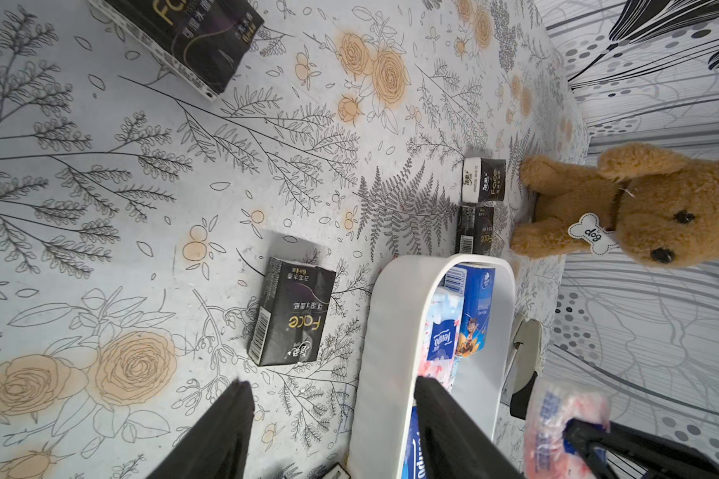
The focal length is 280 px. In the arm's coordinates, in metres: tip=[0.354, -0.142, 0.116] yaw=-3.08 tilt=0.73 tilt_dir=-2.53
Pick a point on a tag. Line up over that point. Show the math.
Tag: pixel (586, 230)
Where the gripper would land: (227, 301)
Offset right in the picture ~ 0.445 m
Offset up in the picture ~ 0.021 m
Picture right, in the arm's axes = (cos(yaw), sin(yaw)) = (cos(-3.08), sin(-3.08)) = (-0.998, -0.062)
Picture up, in the arm's axes = (-sin(yaw), cos(yaw)) = (0.062, -0.998)
Move = offset right * picture right + offset up * picture up = 0.445 * (-0.998, -0.062) + 0.021 * (0.062, -0.998) = (-0.443, -0.049) m
Goal = tip + move = (0.354, -0.142) + (-0.443, -0.049) = (-0.089, -0.191) m
Distance to move = sqrt((-0.443)**2 + (-0.049)**2) = 0.446 m
Lined up already (within 0.02 m)? 0.446 >= 0.02, so no
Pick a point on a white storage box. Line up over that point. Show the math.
White storage box: pixel (407, 281)
Where the gripper would land: (227, 301)
Offset right in the picture ~ 0.127 m
Offset up in the picture ~ -0.001 m
Picture right, in the arm's axes = (cos(yaw), sin(yaw)) = (cos(-3.08), sin(-3.08)) = (-0.998, -0.062)
Picture up, in the arm's axes = (-sin(yaw), cos(yaw)) = (0.062, -0.998)
Move = offset right * picture right + offset up * picture up = 0.127 * (-0.998, -0.062) + (-0.001) * (0.062, -0.998) = (-0.127, -0.007) m
Goal = tip + move = (0.354, -0.142) + (-0.127, -0.007) = (0.227, -0.149) m
Distance to move = sqrt((-0.127)**2 + (-0.007)**2) = 0.127 m
Lined up already (within 0.02 m)? 0.127 >= 0.02, so no
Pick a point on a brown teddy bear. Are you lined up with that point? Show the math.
Brown teddy bear: pixel (650, 191)
Where the gripper would land: (227, 301)
Offset right in the picture ~ 0.435 m
Offset up in the picture ~ 0.068 m
Picture right, in the arm's axes = (cos(yaw), sin(yaw)) = (cos(-3.08), sin(-3.08)) = (-0.998, -0.062)
Picture up, in the arm's axes = (-sin(yaw), cos(yaw)) = (0.062, -0.998)
Move = offset right * picture right + offset up * picture up = 0.435 * (-0.998, -0.062) + 0.068 * (0.062, -0.998) = (-0.430, -0.095) m
Goal = tip + move = (0.354, -0.142) + (-0.430, -0.095) = (-0.076, -0.237) m
Distance to move = sqrt((-0.430)**2 + (-0.095)**2) = 0.440 m
Lined up (within 0.02 m)? 0.440 >= 0.02, so no
